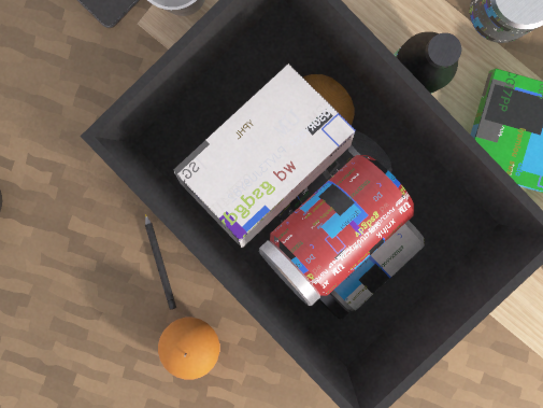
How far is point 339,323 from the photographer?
105.9 centimetres

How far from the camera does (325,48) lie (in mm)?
1047

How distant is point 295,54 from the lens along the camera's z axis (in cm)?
104.8

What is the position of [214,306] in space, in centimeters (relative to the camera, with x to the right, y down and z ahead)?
(-6.7, 12.0, 106.5)

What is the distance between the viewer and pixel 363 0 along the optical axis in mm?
1047

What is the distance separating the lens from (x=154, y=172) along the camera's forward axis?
3.284ft

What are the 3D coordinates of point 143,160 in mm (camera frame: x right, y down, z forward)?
(-143, -48, 1005)

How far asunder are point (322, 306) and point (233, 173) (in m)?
0.263

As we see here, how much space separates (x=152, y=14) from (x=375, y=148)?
1.016ft

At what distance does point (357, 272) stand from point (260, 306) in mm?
154

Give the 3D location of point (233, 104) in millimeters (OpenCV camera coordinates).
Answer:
(-44, -115, 1051)

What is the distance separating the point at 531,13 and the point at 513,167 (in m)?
0.176

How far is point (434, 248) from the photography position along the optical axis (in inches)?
41.52

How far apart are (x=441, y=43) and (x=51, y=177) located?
49.2cm

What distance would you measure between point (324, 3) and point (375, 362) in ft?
1.253

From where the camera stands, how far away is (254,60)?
104.8 centimetres

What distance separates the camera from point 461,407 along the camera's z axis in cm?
106.7

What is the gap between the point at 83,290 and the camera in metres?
1.067
